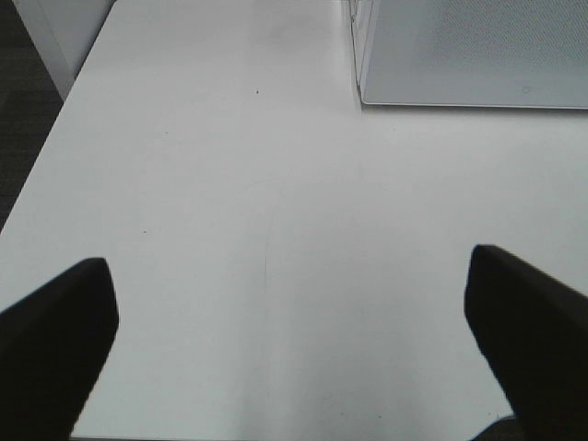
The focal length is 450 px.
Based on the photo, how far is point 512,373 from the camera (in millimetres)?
105

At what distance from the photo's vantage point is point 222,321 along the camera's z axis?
388 millimetres

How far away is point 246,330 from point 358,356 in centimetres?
9.4

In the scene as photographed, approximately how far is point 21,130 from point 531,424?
175.5 cm

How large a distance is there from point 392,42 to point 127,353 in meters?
0.375

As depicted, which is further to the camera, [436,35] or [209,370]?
[436,35]

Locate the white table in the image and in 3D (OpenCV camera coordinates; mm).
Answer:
(276, 137), at (-21, -95, 515)

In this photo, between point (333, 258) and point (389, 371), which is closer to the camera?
point (389, 371)

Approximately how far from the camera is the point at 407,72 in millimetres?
484

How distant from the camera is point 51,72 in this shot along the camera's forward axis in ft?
1.874

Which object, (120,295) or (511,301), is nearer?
(511,301)

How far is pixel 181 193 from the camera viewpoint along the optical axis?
18.35 inches

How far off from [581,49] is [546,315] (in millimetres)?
481

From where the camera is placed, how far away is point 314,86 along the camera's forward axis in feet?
1.865

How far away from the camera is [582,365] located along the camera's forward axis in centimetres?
8.1

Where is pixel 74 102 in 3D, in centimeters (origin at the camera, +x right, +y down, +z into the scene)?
(-26.4, -14.2, 54.5)

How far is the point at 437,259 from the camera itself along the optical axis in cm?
42.6

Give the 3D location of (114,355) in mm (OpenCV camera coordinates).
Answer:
(-143, 108, 371)
